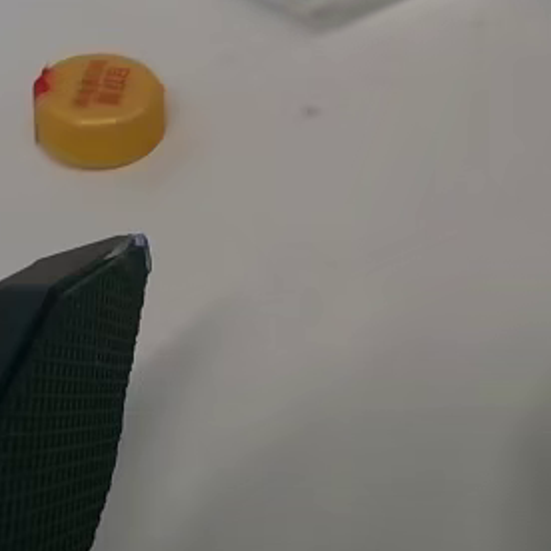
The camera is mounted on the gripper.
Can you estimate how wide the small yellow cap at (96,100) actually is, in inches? 1.1
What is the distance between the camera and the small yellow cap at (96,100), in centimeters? 17.3
